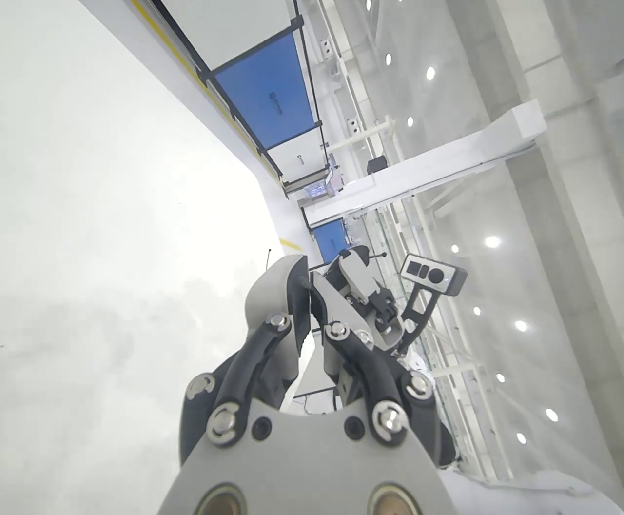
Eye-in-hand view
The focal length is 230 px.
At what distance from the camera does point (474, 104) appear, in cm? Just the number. 261.0
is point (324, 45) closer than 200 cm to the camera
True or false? false
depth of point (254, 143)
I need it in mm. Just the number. 2529
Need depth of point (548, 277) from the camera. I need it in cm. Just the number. 248.0
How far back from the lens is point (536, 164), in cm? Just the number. 227.2
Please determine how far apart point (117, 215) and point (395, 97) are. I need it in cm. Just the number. 517.4
